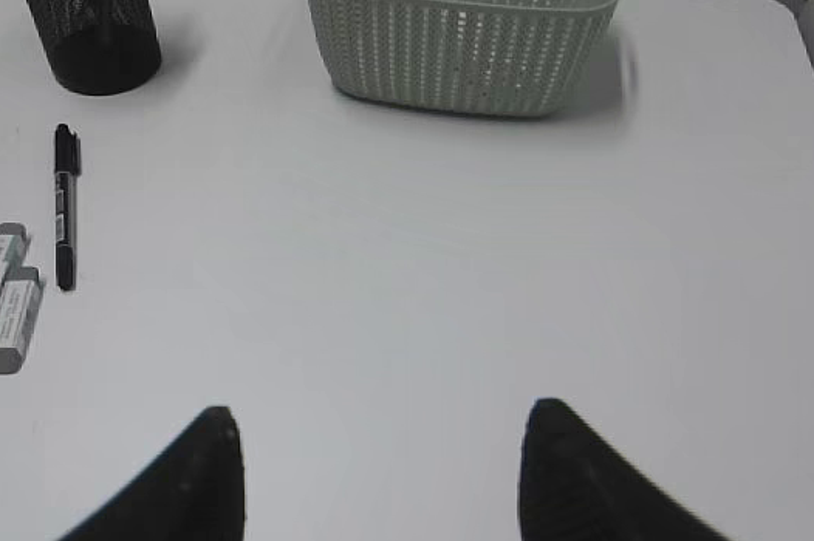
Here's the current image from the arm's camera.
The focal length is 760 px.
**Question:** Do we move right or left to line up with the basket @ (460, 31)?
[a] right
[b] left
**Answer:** [a] right

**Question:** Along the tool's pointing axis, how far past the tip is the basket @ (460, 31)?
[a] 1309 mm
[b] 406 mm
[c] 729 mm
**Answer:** [b] 406 mm

